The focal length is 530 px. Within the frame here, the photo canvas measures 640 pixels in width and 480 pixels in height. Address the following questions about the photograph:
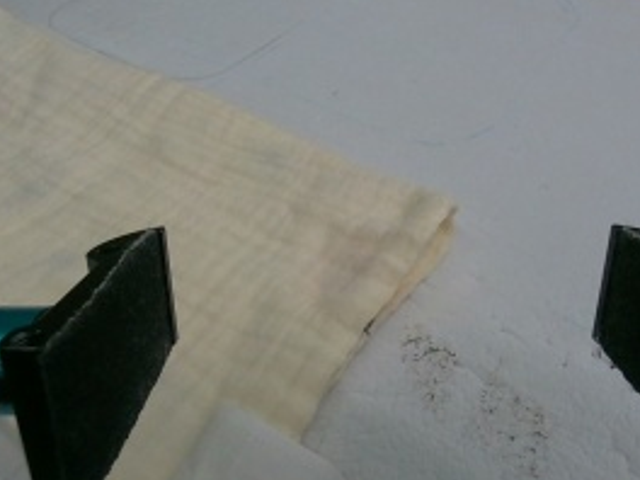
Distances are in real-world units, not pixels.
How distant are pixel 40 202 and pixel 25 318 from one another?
16.1cm

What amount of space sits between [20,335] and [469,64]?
0.26 meters

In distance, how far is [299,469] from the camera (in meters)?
0.14

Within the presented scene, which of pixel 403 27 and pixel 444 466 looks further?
pixel 403 27

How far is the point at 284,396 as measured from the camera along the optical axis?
6.17 inches

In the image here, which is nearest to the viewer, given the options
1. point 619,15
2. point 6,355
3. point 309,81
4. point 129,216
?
point 6,355

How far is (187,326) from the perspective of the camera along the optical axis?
174 millimetres

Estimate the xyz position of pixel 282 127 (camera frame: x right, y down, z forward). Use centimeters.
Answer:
(-1.7, -5.2, 24.2)

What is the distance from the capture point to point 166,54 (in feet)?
0.95

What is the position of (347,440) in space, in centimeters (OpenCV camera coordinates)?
(0.8, 5.6, 14.8)

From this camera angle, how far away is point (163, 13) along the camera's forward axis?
0.32 meters

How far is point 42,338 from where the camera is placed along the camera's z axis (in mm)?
65

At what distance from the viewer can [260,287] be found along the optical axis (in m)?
0.18

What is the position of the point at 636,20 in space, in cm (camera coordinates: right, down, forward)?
(18.1, -12.5, 29.4)

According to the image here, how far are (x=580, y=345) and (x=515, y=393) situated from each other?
0.03 metres

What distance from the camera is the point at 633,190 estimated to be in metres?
0.21

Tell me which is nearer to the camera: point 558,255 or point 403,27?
point 558,255

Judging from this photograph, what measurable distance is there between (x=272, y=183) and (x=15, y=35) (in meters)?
0.18

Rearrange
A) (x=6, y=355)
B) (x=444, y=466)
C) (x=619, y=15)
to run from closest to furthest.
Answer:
(x=6, y=355)
(x=444, y=466)
(x=619, y=15)

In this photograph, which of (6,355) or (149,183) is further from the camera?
(149,183)

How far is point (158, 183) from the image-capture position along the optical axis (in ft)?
0.72

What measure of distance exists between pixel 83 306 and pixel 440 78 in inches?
9.08

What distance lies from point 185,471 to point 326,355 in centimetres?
5.1
